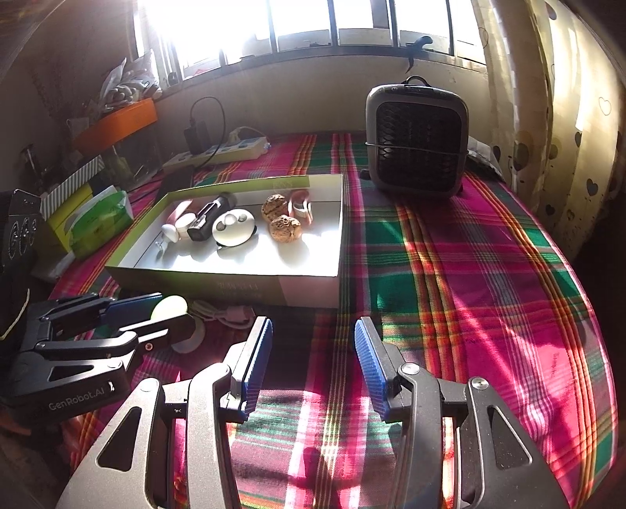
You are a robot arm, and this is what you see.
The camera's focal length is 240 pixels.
- So how far away from us is pixel column 383, row 300 in this picture?
- The camera is 16.9 centimeters from pixel column 383, row 300.
- So how far away from us is pixel column 178, row 128 in this picture?
- The camera is 52.7 centimeters from pixel column 178, row 128.
- So how far away from us is pixel column 339, row 143 in this picture?
- The camera is 44.3 centimeters from pixel column 339, row 143.
- So how far away from us is pixel column 292, row 260 in this picture?
- The camera is 20.9 centimeters from pixel column 292, row 260.
